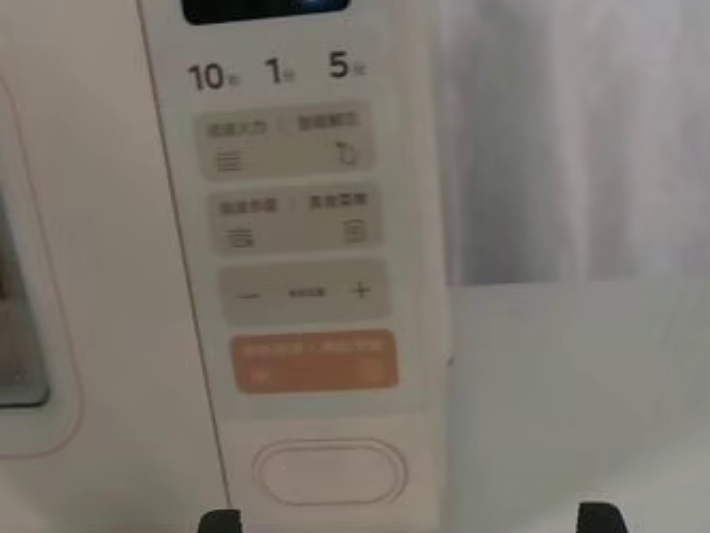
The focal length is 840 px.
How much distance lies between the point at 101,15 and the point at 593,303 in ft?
1.207

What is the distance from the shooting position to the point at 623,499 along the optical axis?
1.144 ft

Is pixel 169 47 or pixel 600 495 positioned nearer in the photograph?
pixel 169 47

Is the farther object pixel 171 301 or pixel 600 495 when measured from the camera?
pixel 600 495

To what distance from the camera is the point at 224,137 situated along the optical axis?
0.273 meters

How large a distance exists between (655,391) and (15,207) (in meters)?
0.312

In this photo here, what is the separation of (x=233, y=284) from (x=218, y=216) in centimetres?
2.5

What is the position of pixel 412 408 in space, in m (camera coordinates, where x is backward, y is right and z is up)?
(-0.301, 0.021, -0.051)

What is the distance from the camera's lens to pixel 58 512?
13.32 inches

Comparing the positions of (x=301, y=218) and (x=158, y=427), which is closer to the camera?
(x=301, y=218)

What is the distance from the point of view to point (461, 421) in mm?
417

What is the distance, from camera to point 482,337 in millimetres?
501

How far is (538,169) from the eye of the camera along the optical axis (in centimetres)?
63.6

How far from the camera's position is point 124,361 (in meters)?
0.309

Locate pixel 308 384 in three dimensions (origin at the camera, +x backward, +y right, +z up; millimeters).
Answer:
(-301, -17, -42)

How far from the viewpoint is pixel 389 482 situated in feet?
1.029

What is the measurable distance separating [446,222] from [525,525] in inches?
13.85

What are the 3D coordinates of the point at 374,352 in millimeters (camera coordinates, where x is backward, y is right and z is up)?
(-294, 7, -30)

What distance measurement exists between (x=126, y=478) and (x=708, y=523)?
229mm

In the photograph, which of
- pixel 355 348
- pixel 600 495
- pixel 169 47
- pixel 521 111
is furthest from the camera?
pixel 521 111

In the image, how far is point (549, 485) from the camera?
1.191 ft

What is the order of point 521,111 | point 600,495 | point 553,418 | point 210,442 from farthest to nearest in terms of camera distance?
1. point 521,111
2. point 553,418
3. point 600,495
4. point 210,442

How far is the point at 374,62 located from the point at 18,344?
6.74 inches
